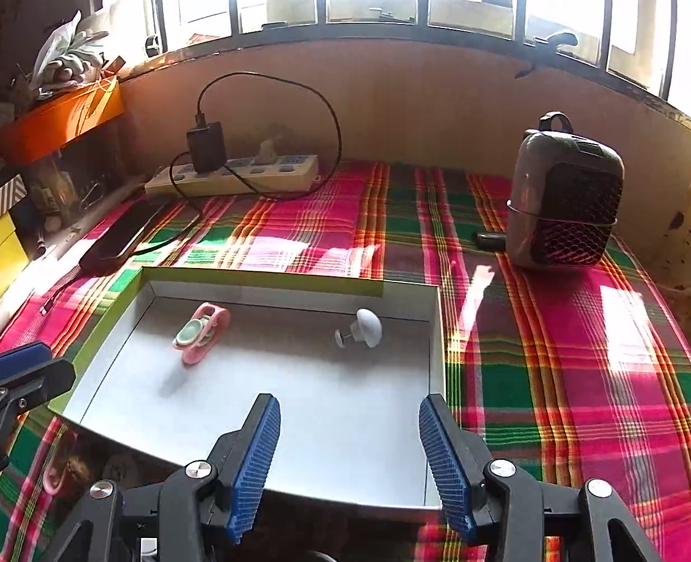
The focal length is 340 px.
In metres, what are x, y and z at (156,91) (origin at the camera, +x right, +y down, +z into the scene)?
(-0.324, -0.341, 0.467)

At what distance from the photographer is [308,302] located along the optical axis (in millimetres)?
252

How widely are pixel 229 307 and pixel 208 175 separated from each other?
26.2 centimetres

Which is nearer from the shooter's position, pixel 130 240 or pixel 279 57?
pixel 130 240

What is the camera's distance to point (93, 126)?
0.399 meters

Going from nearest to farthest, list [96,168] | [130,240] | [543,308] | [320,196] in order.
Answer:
1. [543,308]
2. [130,240]
3. [320,196]
4. [96,168]

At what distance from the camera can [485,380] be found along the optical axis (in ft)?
0.684

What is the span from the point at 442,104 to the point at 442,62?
0.214 ft

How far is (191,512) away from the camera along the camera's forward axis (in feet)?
0.182

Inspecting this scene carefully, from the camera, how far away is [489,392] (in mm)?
201

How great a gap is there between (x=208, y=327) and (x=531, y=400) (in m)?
0.227

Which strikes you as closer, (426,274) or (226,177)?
(426,274)

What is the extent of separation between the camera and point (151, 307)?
0.266 metres

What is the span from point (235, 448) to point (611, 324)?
1.037ft

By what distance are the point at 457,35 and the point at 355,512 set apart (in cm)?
52.1

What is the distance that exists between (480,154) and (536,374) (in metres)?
0.371

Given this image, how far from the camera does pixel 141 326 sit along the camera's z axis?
9.79 inches

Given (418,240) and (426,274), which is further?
(418,240)

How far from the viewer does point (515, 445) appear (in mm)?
169

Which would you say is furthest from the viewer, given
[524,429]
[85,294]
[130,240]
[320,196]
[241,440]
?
[320,196]

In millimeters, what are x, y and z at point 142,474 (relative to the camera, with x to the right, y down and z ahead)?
(-112, 102, 141)

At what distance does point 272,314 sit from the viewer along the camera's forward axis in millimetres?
255

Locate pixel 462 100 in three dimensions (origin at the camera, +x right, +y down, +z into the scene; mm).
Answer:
(164, -261, 421)
